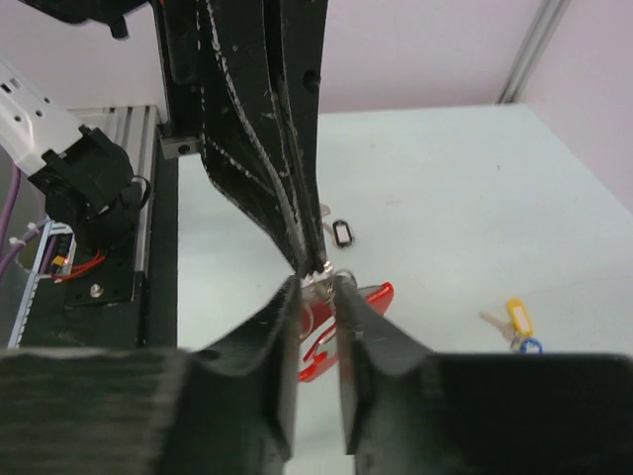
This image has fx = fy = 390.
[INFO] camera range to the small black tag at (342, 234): 0.53 m
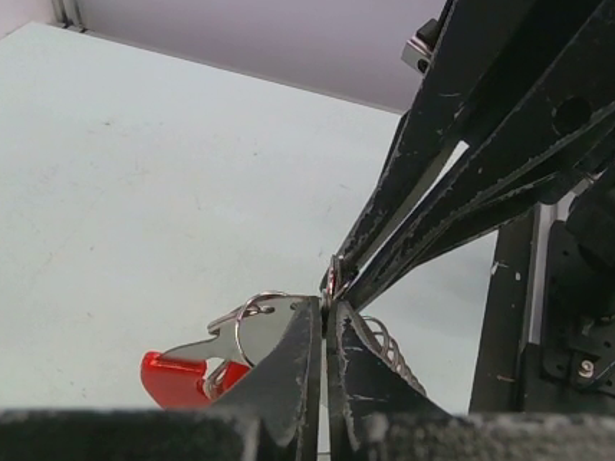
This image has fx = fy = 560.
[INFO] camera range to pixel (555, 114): 0.13 m
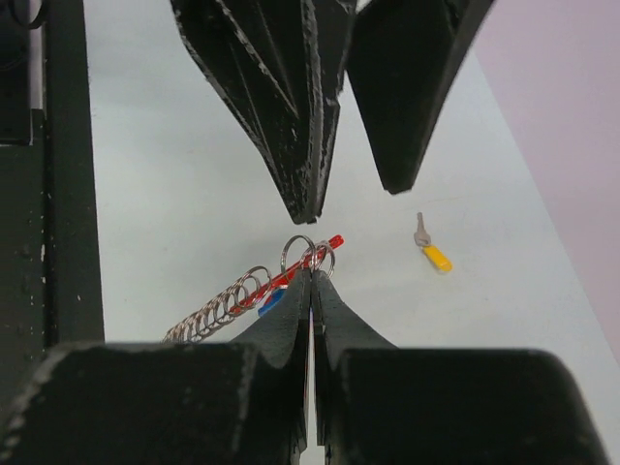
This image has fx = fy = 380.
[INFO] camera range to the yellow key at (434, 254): 0.50 m
